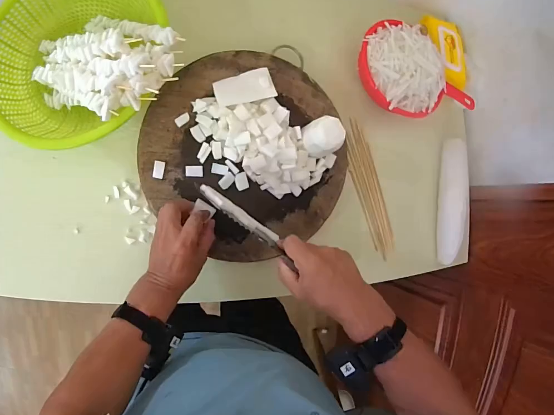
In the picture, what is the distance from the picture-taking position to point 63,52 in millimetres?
396

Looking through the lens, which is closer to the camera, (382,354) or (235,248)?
(382,354)

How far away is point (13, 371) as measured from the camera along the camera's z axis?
996 mm

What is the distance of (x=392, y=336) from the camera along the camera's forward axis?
1.204 ft

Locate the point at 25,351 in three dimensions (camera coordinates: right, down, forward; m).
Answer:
(-0.977, 0.631, 1.026)

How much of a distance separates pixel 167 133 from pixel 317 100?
9.79 inches

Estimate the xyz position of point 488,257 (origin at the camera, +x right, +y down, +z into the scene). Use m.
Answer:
(0.454, 0.117, 0.627)

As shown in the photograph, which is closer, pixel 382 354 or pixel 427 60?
pixel 382 354

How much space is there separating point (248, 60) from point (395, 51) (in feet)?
0.821

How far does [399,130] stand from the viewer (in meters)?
0.627

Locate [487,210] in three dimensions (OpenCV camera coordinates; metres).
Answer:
(0.454, 0.018, 0.635)

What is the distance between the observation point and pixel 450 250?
63.1 cm

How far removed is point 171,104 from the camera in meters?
0.478

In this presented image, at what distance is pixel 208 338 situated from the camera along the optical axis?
1.660 ft

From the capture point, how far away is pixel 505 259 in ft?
1.898

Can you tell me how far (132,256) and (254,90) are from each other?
1.062 feet

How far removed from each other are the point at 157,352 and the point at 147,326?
0.157 ft

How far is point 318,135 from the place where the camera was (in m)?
0.480

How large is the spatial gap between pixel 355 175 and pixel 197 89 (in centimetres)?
31.3

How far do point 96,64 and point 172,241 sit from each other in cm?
25.6

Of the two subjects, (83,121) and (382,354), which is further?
(83,121)
